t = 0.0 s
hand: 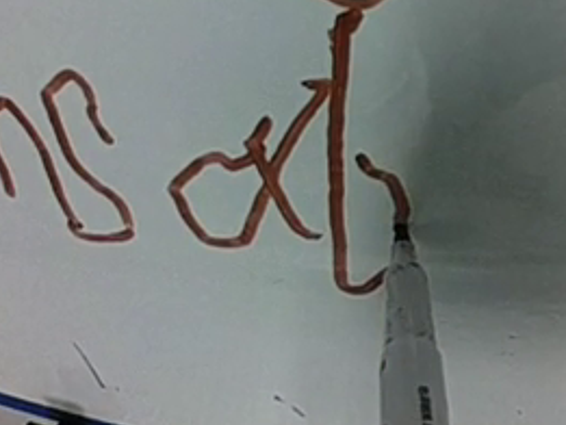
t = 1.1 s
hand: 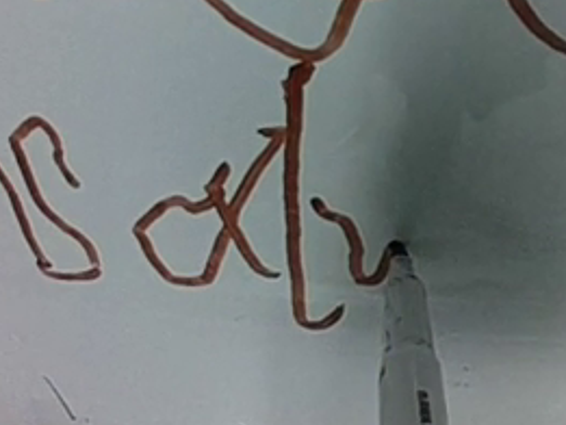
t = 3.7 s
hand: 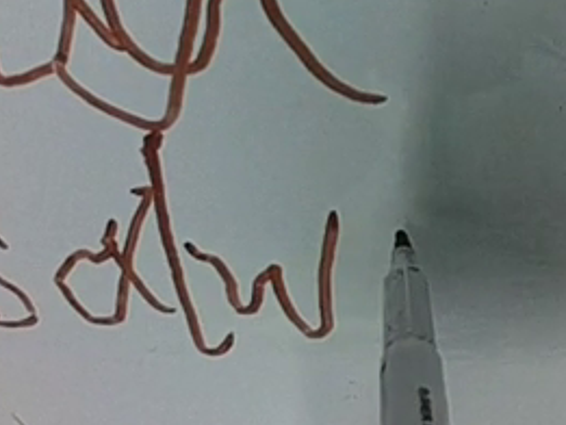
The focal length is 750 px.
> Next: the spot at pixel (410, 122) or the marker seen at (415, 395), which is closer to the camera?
the marker seen at (415, 395)
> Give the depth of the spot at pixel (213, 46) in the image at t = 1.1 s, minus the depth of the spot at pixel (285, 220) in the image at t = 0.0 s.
-21 millimeters
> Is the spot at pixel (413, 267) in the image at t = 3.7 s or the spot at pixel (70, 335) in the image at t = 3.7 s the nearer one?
the spot at pixel (413, 267) in the image at t = 3.7 s
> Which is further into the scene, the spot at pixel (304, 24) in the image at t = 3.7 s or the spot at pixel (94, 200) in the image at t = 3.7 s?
the spot at pixel (94, 200) in the image at t = 3.7 s
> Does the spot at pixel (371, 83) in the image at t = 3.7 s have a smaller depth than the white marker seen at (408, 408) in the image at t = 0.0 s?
no
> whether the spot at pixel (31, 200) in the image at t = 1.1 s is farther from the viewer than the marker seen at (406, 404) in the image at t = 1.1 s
yes
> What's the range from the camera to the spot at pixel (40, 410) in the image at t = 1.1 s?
215 millimeters
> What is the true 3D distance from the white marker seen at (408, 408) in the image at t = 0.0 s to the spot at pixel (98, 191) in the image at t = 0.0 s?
89 millimeters
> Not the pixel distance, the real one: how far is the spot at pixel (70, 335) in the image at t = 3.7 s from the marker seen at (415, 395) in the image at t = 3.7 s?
123 millimeters
